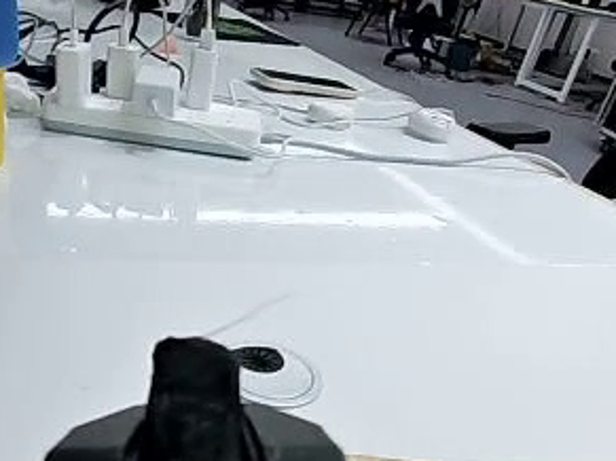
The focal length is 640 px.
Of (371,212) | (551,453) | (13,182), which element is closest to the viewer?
(551,453)

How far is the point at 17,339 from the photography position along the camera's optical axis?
30.6cm

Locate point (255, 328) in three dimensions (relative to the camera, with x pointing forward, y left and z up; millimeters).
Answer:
(369, 29, -56)

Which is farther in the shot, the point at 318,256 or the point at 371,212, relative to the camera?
the point at 371,212

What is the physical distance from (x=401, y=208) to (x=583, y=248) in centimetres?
15.8

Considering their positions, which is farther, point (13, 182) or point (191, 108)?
point (191, 108)

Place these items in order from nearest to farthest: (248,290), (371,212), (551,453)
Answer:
(551,453) < (248,290) < (371,212)

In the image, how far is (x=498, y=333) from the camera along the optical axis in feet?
1.42

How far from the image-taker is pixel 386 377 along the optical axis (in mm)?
353

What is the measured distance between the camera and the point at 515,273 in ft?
1.75

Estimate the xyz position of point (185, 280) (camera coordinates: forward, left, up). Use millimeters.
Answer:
(407, 77, -30)

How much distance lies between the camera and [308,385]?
32.4 cm

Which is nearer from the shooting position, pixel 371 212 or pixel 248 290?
pixel 248 290

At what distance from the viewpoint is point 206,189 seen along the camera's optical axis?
0.58 metres

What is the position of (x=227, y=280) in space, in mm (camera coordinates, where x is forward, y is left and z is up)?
(421, 52, -31)

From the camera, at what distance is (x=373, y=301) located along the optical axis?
17.16 inches

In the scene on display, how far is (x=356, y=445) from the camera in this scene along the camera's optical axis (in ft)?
0.96

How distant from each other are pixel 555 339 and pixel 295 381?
199 mm

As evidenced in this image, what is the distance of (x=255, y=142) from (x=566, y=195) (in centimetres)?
34.3

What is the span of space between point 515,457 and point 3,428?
0.24m

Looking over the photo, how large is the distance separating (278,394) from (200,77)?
470mm

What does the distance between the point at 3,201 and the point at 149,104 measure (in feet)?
0.73

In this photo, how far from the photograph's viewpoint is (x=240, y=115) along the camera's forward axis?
28.44 inches
